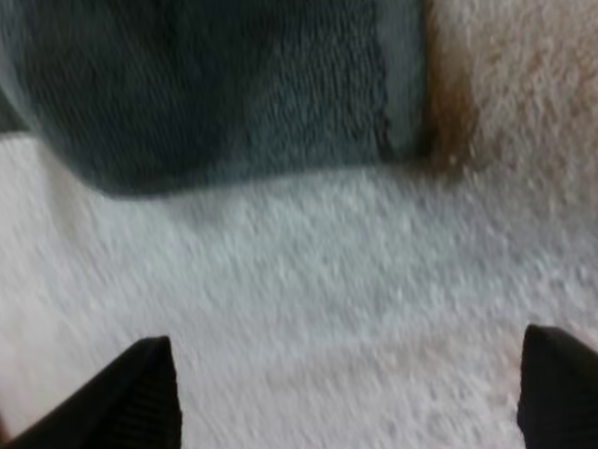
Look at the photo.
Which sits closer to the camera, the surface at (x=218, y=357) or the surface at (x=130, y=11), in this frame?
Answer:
The surface at (x=130, y=11)
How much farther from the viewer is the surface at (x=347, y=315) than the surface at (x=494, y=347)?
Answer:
1.2 inches
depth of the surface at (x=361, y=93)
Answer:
6.9 inches
